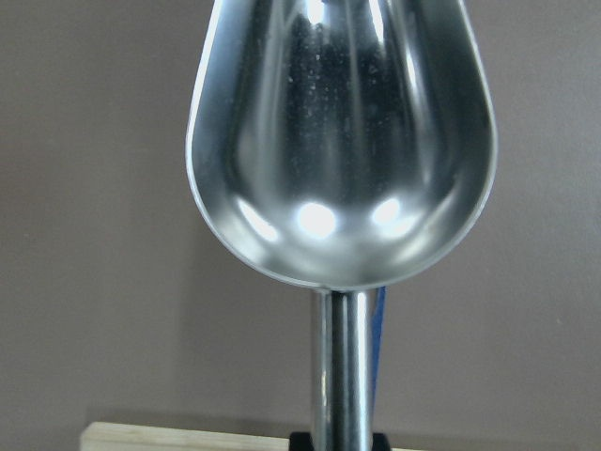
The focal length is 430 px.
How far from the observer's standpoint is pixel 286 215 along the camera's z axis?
0.492ft

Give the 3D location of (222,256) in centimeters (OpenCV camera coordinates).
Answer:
(-5.2, 2.1, 28.4)

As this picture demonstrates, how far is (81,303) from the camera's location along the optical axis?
0.932 feet

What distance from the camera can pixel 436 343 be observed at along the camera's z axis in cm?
28.7

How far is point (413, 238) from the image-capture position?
14.9 cm

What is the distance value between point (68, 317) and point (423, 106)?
0.26m

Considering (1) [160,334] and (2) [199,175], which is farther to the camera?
(1) [160,334]

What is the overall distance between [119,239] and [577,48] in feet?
1.06

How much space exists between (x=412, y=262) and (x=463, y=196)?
0.03m

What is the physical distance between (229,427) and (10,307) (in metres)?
0.16

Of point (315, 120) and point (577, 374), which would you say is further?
point (577, 374)

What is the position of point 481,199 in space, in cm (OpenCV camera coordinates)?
(6.3, -0.9, 15.3)

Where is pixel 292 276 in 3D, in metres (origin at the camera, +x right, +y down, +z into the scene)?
(-0.003, 0.017, 0.136)

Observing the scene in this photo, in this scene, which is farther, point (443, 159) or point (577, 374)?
point (577, 374)

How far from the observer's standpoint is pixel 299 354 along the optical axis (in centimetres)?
28.6

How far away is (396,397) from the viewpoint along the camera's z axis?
28.8cm

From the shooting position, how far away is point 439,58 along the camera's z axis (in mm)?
165

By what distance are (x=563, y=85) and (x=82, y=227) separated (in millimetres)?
328

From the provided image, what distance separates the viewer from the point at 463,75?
0.17 meters

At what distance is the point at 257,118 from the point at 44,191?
19.8 centimetres

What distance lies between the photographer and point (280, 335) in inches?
11.26
